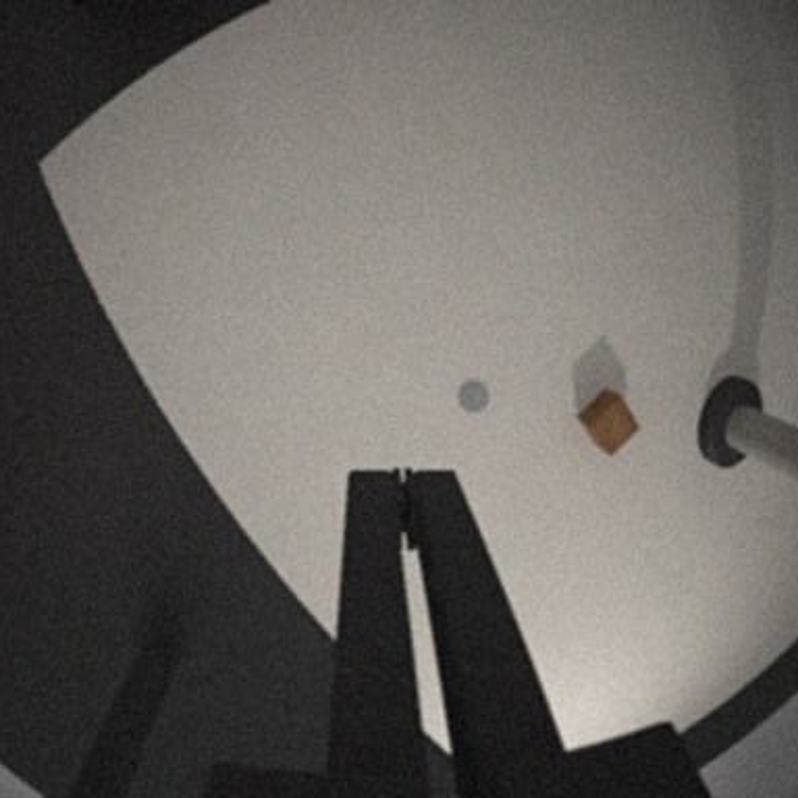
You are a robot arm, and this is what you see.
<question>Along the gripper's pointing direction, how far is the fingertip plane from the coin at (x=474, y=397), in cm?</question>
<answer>around 19.0 centimetres</answer>
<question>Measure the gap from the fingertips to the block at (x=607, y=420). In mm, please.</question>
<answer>around 245 millimetres</answer>
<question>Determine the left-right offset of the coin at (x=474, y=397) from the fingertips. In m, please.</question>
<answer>right 0.070 metres</answer>
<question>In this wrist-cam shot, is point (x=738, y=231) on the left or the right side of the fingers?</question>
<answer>right</answer>
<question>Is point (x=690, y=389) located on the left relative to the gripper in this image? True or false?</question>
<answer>false</answer>
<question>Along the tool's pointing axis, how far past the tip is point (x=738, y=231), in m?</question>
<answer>around 0.203 metres</answer>
